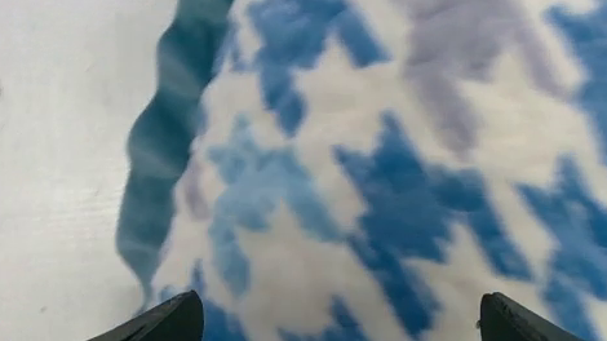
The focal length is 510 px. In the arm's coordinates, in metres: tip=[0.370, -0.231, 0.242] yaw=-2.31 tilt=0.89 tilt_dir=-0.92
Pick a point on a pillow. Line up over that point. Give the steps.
Pillow: at (453, 115)
Spot straight below the gripper: (318, 282)
Error right in the image ~ 0.054 m
Error up in the image ~ 0.068 m
Image right, in the arm's axes = (cos(yaw), sin(yaw)) = (cos(-2.31), sin(-2.31)) = (-0.674, -0.739)
Image up, in the arm's axes = (-sin(yaw), cos(yaw)) = (0.739, -0.674)
Move = error right * image right + error up * image up = 0.054 * (-0.674, -0.739) + 0.068 * (0.739, -0.674) = (0.014, -0.086) m
Target = tip + move = (0.370, -0.231) + (0.014, -0.086) = (0.384, -0.317) m
Length of the move = sqrt(0.014**2 + (-0.086)**2) = 0.087 m
Lined up before the move (within 0.02 m)? 0.087 >= 0.02, so no
